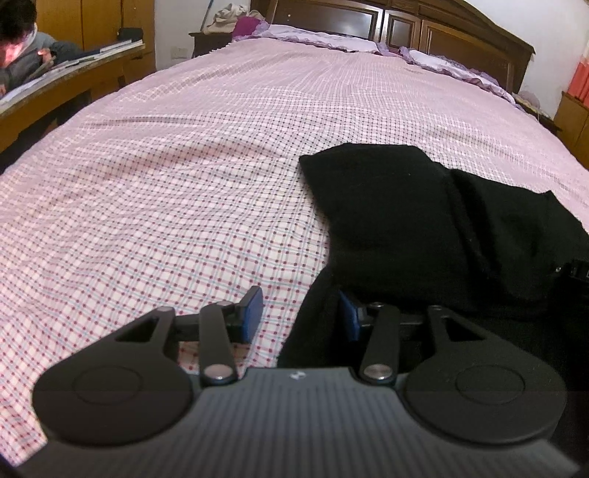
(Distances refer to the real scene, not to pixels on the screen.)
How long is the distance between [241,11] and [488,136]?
1797 mm

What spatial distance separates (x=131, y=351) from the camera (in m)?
0.060

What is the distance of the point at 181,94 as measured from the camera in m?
0.419

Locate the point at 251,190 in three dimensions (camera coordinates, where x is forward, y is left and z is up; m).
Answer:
(0.242, 0.042, 0.036)

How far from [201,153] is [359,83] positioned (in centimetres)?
50.0

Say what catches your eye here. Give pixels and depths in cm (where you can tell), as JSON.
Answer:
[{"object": "person", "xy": [22, 47]}, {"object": "dark wooden headboard", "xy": [434, 33], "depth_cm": 137.4}, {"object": "black garment", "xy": [423, 220], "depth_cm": 18.3}, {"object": "wooden desk", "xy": [66, 81]}]

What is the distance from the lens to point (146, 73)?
5.993ft

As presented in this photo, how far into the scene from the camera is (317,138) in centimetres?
30.9

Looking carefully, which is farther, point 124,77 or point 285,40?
point 285,40

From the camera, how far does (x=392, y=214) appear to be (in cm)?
18.4

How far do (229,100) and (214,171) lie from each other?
20.5 centimetres

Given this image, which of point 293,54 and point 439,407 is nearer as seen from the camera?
point 439,407

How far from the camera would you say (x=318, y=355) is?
0.387 feet

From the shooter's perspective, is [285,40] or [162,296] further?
[285,40]

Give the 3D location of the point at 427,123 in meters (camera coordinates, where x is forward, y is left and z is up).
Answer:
(0.392, -0.210, 0.175)

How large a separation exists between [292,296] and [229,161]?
16.9 centimetres

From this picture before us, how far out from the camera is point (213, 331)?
7.8 centimetres

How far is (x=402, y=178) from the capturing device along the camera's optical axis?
8.69 inches
